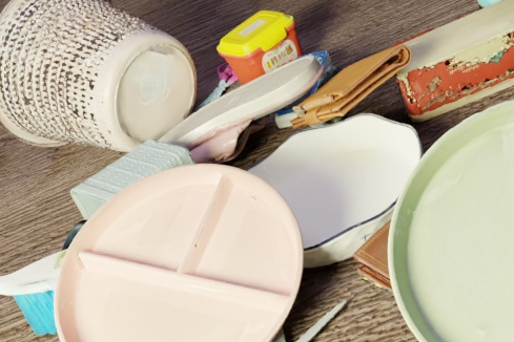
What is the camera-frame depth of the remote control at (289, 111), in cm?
116.1
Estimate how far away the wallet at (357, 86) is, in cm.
101.0
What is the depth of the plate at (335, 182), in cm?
94.1
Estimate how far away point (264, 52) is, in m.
1.180
